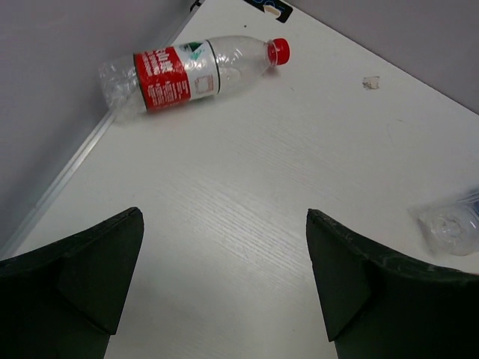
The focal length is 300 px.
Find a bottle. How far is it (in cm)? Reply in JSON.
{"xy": [172, 75], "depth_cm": 31.4}
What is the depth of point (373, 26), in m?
0.405
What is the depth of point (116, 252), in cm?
11.7
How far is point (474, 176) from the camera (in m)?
0.415
